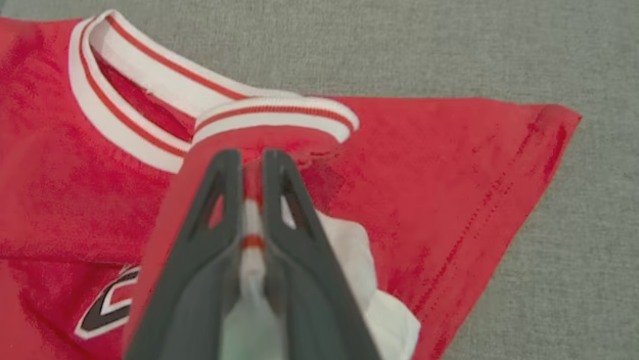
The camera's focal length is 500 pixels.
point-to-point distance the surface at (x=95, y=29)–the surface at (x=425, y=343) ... 19.8 cm
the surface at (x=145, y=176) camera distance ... 19.2 cm
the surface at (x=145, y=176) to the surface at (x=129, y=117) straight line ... 2.7 cm
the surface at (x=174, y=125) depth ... 20.6 cm
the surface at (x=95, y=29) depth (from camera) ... 21.8 cm
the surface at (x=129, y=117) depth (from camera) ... 19.8 cm
